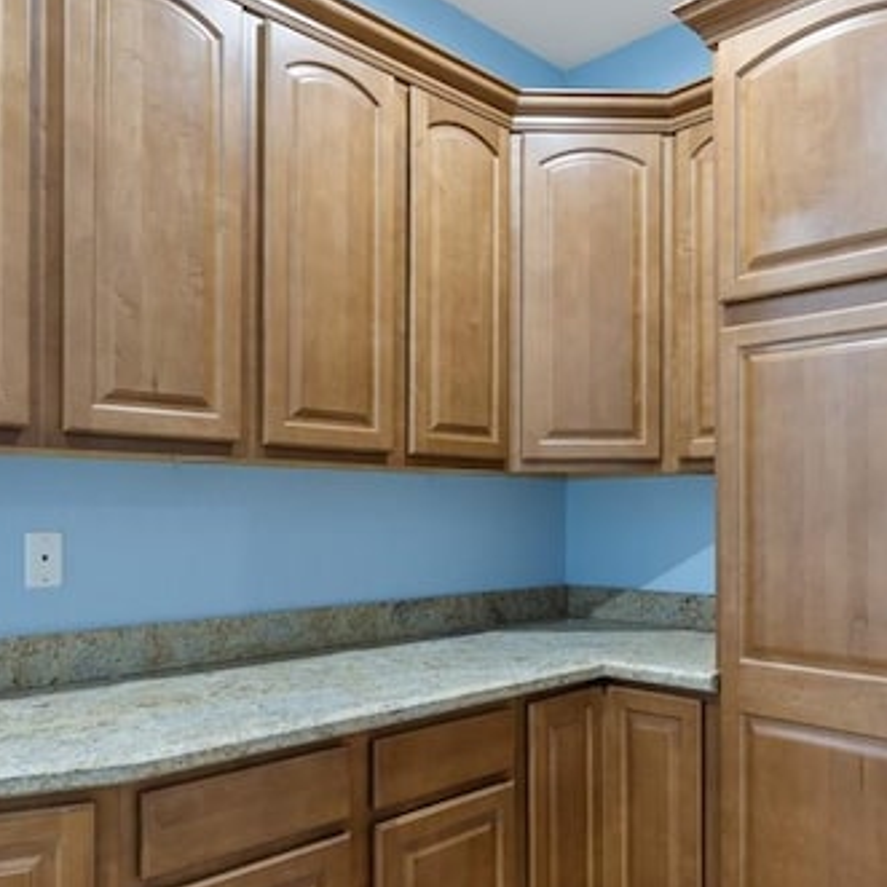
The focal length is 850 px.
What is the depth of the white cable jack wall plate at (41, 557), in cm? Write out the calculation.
Opposite edges: (43, 531), (43, 589)
True size: about 12.1 cm
Apparent size = 589 - 531 = 58 px
Distance from the camera = focal length * true size / apparent size = 850 * 12.1 / 58 = 177.3 cm
